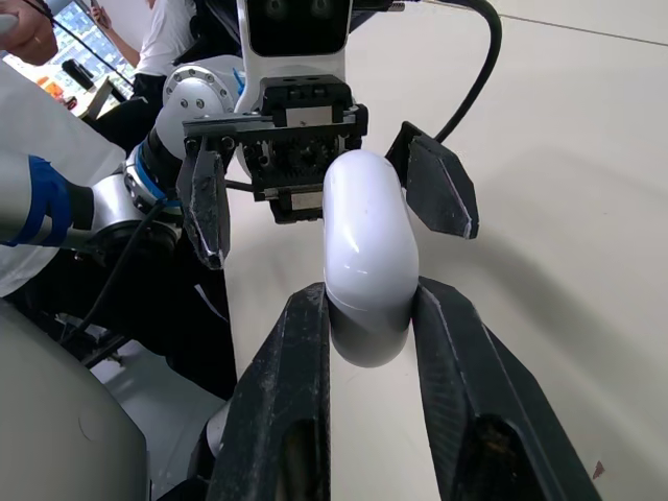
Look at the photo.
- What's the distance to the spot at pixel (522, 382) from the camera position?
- About 2.5 inches.
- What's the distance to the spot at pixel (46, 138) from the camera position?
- About 29.1 inches.
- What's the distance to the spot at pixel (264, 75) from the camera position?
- About 7.2 inches.
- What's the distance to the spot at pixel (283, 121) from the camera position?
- About 6.6 inches.
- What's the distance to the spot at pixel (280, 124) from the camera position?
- About 6.6 inches.
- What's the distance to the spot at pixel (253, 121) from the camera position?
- About 6.9 inches.
